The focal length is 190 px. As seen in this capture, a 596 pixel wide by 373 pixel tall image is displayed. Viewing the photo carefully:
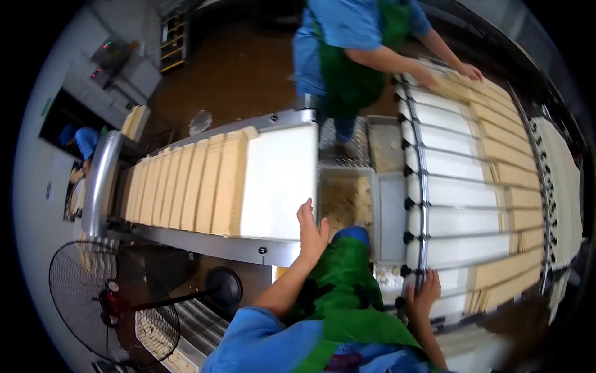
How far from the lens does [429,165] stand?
0.482 metres

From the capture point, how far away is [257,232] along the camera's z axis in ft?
1.977

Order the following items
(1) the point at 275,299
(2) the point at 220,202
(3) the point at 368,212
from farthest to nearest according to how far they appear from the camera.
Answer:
(3) the point at 368,212 → (2) the point at 220,202 → (1) the point at 275,299

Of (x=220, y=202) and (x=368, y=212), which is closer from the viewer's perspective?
(x=220, y=202)

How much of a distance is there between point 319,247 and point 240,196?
0.342m

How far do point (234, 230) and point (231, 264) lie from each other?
0.992 meters

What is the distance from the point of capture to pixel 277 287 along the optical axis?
0.377 m

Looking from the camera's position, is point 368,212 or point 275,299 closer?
point 275,299

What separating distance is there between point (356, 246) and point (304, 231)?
260 mm

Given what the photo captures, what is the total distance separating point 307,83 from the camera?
75.4 centimetres

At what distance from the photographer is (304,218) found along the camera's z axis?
467mm

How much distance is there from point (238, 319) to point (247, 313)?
0.021 meters

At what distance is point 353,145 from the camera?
1491mm

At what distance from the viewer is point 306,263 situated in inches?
16.61

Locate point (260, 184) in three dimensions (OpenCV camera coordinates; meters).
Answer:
(-0.147, -0.034, 0.627)

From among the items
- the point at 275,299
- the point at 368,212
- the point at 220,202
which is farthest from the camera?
the point at 368,212

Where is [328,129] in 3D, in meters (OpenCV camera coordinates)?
(0.207, -0.551, 1.558)

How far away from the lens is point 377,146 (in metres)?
1.484

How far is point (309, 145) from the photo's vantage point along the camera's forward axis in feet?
2.014

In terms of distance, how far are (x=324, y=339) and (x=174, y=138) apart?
260.2 centimetres

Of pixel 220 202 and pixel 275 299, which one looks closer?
pixel 275 299

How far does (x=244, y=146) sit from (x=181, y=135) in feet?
6.437

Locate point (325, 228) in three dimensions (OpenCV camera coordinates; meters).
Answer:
(0.052, 0.083, 0.469)
